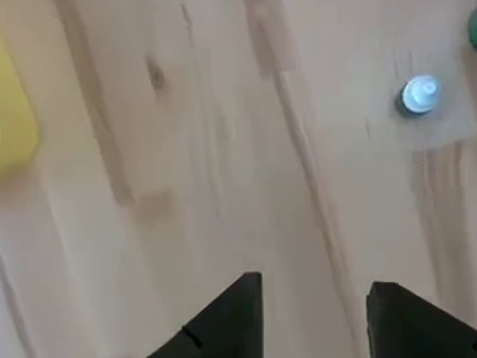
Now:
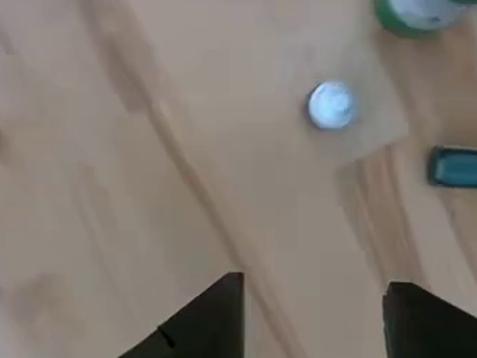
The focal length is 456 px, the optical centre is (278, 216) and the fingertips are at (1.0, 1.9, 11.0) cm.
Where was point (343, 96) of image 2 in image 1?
[431, 86]
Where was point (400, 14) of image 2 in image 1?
out of view
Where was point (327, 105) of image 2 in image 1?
[416, 92]
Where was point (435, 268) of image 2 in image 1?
out of view
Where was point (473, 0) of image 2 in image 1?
out of view
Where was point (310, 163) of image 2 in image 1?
[393, 147]
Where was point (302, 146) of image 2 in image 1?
[388, 130]
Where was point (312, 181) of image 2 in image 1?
[391, 159]
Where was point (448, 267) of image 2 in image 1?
out of view
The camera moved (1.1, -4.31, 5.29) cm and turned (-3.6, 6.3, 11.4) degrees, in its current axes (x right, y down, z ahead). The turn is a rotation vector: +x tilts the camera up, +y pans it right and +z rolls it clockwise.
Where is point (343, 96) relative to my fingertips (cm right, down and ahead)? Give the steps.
Match in image 1: (431, 86)
Lens distortion: small
Corrected for the turn = (431, 86) rotated by (3.6, -6.3, -11.4) degrees = (349, 36)
Parallax in y = 36 - 96 = -60 px
Pixels from centre = 36 - 216 = -180 px
Depth = (focal length * move down - pixels from centre * move ahead) / parallax = (456 * (-4.31) - (-180) * 5.29) / (-60) = (-1965.36 - (-952.2)) / (-60) = -1013.16 / (-60) = 16.9 cm
Right of the camera = (x - centre x) * depth / focal length = (343 - 278) * 16.9 / 456 = 2.4 cm
Down from the camera = (y - centre y) * depth / focal length = (96 - 216) * 16.9 / 456 = -4.4 cm
From the fingertips = (right, down, depth) - fingertips = (2.4, -4.4, 16.9) - (1.0, 1.9, 11.0) = (1.4, -6.3, 5.9) cm
Would the fingertips close on that exact spot? no
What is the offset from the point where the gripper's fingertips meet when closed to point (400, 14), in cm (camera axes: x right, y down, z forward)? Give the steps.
Match in image 1: out of view, so can't triangulate
Estimated depth: about 17.7 cm
Right of the camera = (x - centre x) * depth / focal length = (400 - 278) * 17.7 / 456 = 4.7 cm
Down from the camera = (y - centre y) * depth / focal length = (14 - 216) * 17.7 / 456 = -7.8 cm
From the fingertips = (right, down, depth) - fingertips = (4.7, -7.8, 17.7) - (1.0, 1.9, 11.0) = (3.7, -9.7, 6.7) cm
Would the fingertips close on that exact spot? no
